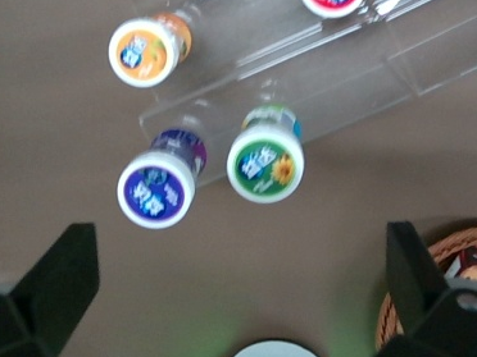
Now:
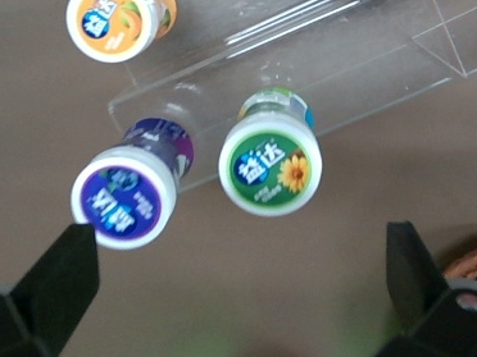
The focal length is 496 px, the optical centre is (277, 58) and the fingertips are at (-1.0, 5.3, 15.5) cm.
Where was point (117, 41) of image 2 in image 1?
[147, 70]
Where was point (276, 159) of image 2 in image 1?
[269, 161]
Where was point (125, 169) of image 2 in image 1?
[157, 168]
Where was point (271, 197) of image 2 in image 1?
[265, 189]
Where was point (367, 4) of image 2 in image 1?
[341, 39]
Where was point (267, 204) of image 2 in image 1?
[262, 193]
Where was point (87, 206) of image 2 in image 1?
[129, 196]
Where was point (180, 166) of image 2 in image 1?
[196, 167]
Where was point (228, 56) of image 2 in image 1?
[234, 80]
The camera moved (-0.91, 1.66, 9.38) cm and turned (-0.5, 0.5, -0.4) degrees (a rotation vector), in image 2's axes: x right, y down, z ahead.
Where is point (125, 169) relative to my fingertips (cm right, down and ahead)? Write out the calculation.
Match in image 1: (157, 168)
Lens distortion: small
With the camera's turn undone = (157, 168) rotated by (0.5, -0.5, 0.4) degrees = (152, 163)
Disparity in x = 152 − 125 = 27 px
Pixels from centre = 152 − 277 = -125 px
Depth = (focal length × move right − pixels from centre × move ahead) ÷ disparity = (496 × (-0.91) − (-125) × 9.38) ÷ 27 = (-451.36 − (-1172.5)) ÷ 27 = 721.14 ÷ 27 = 26.7 cm
Right of the camera = (x − centre x) × depth ÷ focal length = (125 − 277) × 26.7 ÷ 496 = -8.2 cm
Down from the camera = (y − centre y) × depth ÷ focal length = (169 − 58) × 26.7 ÷ 496 = 6.0 cm
Offset = (right, down, depth) − fingertips = (-8.2, 6.0, 26.7) − (-1.0, 5.3, 15.5) = (-7.2, 0.7, 11.2) cm
Would the fingertips close on that exact spot? no
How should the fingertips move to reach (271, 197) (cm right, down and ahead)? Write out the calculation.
Match in image 1: (265, 189)
Lens distortion: small
With the camera's turn undone = (265, 189) rotated by (0.5, -0.5, 0.4) degrees = (260, 184)
Disparity in y = 184 − 197 = -13 px
Pixels from centre = 184 − 58 = 126 px
Depth = (focal length × move down − pixels from centre × move ahead) ÷ disparity = (496 × 1.66 − 126 × 9.38) ÷ (-13) = (823.36 − 1181.88) ÷ (-13) = -358.52 ÷ (-13) = 27.6 cm
Right of the camera = (x − centre x) × depth ÷ focal length = (271 − 277) × 27.6 ÷ 496 = -0.3 cm
Down from the camera = (y − centre y) × depth ÷ focal length = (197 − 58) × 27.6 ÷ 496 = 7.7 cm
Offset = (right, down, depth) − fingertips = (-0.3, 7.7, 27.6) − (-1.0, 5.3, 15.5) = (0.7, 2.4, 12.1) cm
Would the fingertips close on that exact spot? no
